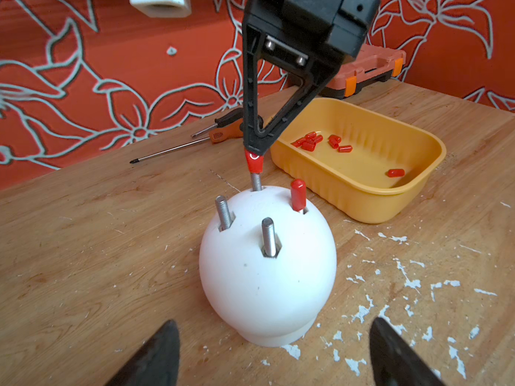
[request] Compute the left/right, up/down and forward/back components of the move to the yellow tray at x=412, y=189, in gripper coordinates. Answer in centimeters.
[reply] 16.8 centimeters right, 4.6 centimeters down and 20.3 centimeters forward
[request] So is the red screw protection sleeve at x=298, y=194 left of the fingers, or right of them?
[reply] right
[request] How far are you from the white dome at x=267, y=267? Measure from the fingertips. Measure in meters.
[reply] about 0.078 meters
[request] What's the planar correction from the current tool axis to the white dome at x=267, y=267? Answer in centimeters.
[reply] 0.3 centimeters left and 3.6 centimeters down
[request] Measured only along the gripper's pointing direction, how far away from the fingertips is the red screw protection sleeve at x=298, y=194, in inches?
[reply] about 4.3 inches
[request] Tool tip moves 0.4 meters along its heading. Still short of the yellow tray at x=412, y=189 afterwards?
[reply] nope
